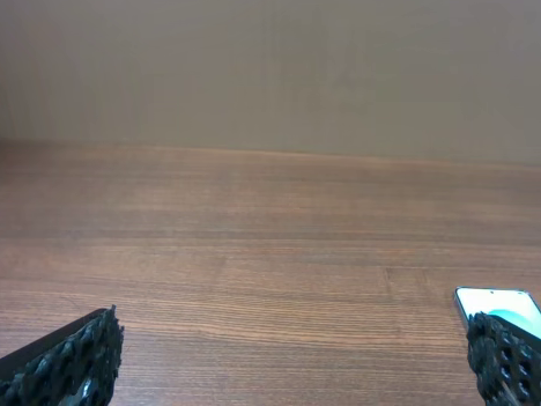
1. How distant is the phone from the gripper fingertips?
31.2 cm
